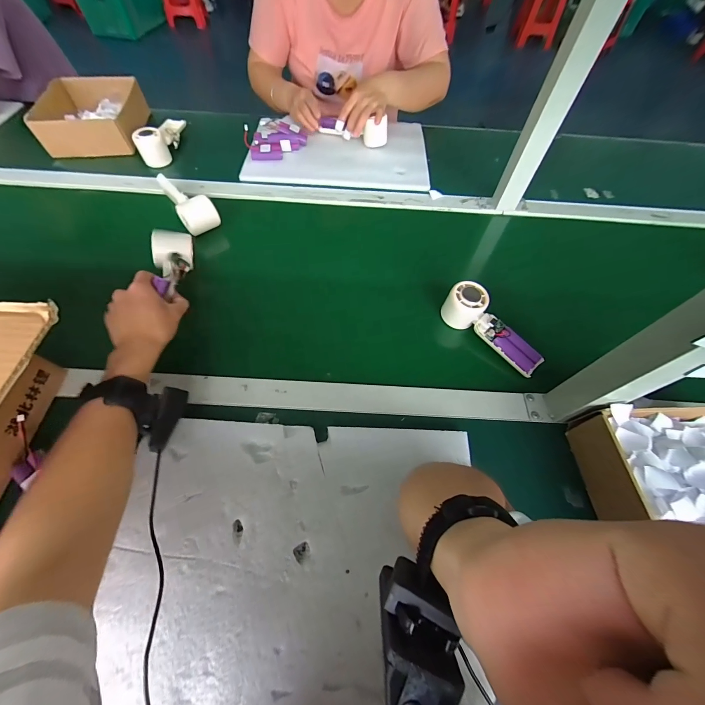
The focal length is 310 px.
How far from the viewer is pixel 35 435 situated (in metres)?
0.382

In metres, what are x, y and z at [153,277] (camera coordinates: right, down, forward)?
(-0.265, -0.100, 0.413)

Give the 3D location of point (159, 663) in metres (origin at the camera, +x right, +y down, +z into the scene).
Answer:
(-0.176, 0.284, 0.282)

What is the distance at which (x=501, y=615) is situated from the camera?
9.1 cm

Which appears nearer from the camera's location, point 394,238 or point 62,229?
point 394,238

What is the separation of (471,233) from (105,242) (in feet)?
4.410

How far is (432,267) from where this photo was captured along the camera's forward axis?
722 millimetres

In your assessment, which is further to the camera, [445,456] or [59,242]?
[59,242]

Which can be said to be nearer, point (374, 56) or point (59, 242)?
point (374, 56)

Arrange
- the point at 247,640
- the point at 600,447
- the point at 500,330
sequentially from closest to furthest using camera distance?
the point at 247,640 → the point at 600,447 → the point at 500,330

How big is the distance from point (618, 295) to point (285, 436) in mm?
523

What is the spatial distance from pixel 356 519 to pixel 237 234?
55.2 cm

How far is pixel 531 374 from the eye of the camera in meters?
0.443

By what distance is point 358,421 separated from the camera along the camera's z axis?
408 mm

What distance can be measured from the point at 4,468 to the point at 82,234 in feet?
3.853

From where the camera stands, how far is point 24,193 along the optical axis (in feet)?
3.360

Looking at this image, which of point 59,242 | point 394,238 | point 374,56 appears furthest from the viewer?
point 59,242

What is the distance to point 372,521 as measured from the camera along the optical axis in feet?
1.125

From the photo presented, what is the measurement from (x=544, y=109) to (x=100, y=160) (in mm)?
889

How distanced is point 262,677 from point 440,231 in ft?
2.446

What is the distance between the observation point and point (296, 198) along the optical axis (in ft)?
2.115

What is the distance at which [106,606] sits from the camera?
0.982 ft

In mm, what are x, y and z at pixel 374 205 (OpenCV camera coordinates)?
(46, -304, 643)
